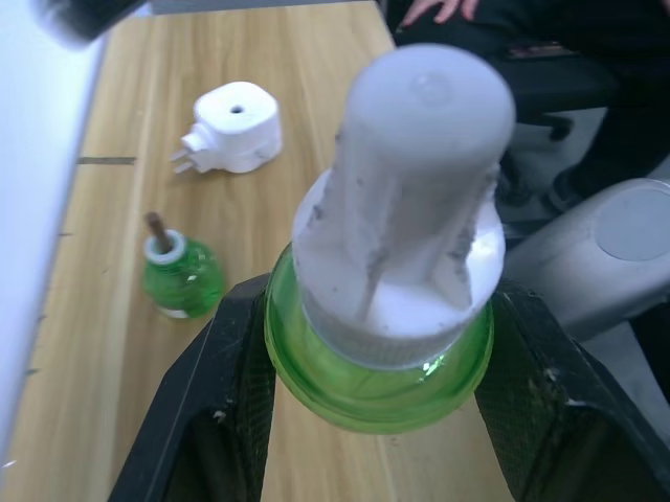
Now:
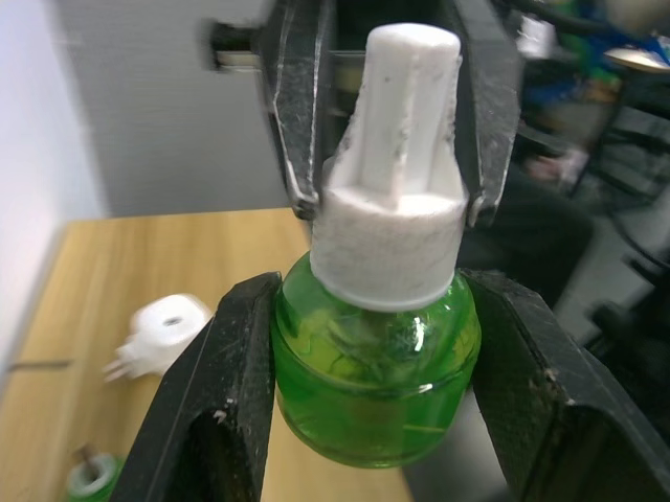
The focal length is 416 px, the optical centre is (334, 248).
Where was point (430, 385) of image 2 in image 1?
moved
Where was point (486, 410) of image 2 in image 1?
on the gripper
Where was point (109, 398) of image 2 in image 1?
[178, 192]
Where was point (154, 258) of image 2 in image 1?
[213, 57]
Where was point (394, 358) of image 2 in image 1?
moved
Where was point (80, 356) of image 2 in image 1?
[144, 152]
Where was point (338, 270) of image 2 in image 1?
moved
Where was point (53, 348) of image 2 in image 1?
[117, 144]
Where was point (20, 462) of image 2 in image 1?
[100, 245]
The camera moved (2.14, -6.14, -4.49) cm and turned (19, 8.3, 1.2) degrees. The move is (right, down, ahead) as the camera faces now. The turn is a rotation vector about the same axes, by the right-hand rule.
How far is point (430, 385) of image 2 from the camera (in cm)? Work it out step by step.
In image 1: it moved, so can't triangulate
Depth ≈ 6.7 cm
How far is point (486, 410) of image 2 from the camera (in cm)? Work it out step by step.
In image 1: it moves with the camera, so can't triangulate
Depth ≈ 7.7 cm
